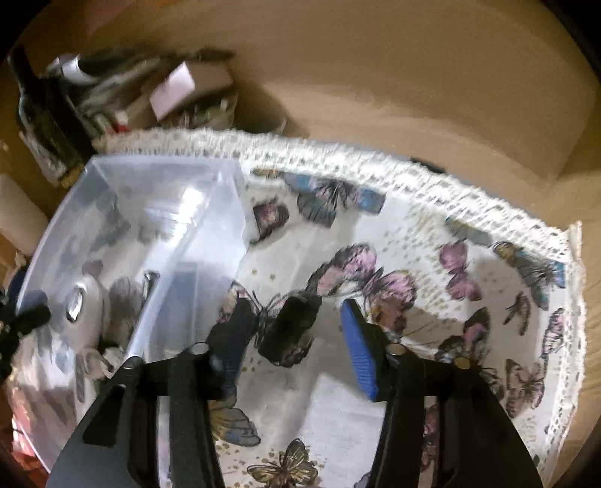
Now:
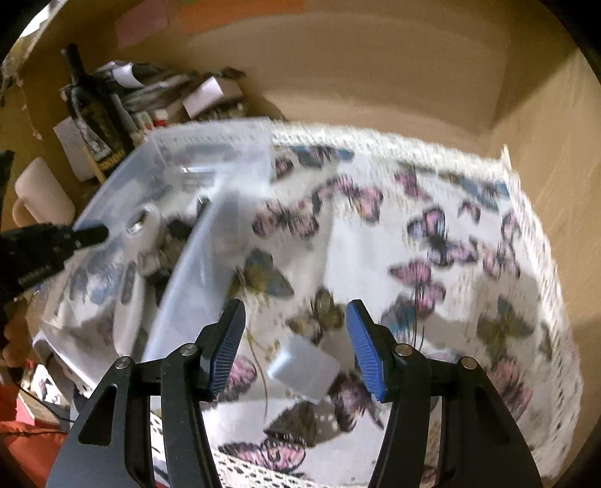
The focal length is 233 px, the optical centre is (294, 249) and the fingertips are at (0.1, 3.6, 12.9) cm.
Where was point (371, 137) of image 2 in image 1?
[413, 174]
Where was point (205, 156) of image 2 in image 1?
[166, 188]
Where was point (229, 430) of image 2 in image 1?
out of view
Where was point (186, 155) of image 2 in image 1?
[141, 186]
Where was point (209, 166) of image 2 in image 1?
[170, 205]
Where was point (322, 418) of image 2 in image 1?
out of view
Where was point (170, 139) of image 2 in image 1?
[115, 169]
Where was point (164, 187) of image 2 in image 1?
[121, 223]
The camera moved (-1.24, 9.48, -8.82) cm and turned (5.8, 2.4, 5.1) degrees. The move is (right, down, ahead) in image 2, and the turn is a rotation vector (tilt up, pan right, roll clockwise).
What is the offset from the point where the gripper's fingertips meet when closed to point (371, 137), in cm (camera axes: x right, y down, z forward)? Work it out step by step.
Same point in image 1: (413, 174)
Lens distortion: too large to triangulate
Estimated depth ≈ 27.3 cm
Right of the camera ≈ 10.3 cm
Down from the camera ≈ -14.9 cm
Offset = (right, down, depth) - fingertips = (10.3, -14.9, 27.3) - (0.1, 3.6, 12.9) = (10.2, -18.5, 14.4) cm
Would the fingertips close on that exact spot? no
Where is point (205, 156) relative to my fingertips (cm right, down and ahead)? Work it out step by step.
Same point in image 1: (166, 188)
Lens distortion: too large to triangulate
Estimated depth ≈ 25.6 cm
Right of the camera ≈ -11.0 cm
Down from the camera ≈ -11.5 cm
Offset = (right, down, depth) - fingertips = (-11.0, -11.5, 25.6) - (0.1, 3.6, 12.9) = (-11.1, -15.1, 12.7) cm
Would the fingertips close on that exact spot? no
